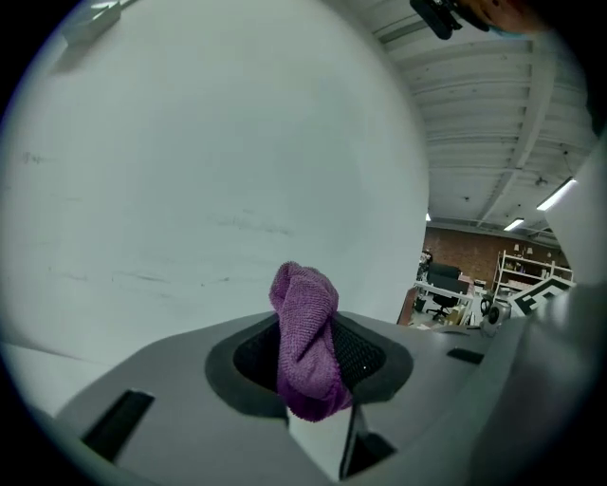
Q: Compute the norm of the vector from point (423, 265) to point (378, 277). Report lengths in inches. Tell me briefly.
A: About 123.3 inches apart.
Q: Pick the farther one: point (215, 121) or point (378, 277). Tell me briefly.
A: Point (378, 277), I'd say.
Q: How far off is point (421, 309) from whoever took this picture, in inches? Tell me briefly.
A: Maybe 101.7 inches.
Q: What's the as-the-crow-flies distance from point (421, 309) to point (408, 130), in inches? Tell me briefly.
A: Straight line: 141.7 inches.
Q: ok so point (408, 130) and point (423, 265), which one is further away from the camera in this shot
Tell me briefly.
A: Farther: point (423, 265)
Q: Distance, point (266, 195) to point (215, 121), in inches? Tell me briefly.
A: Roughly 5.3 inches in a straight line.
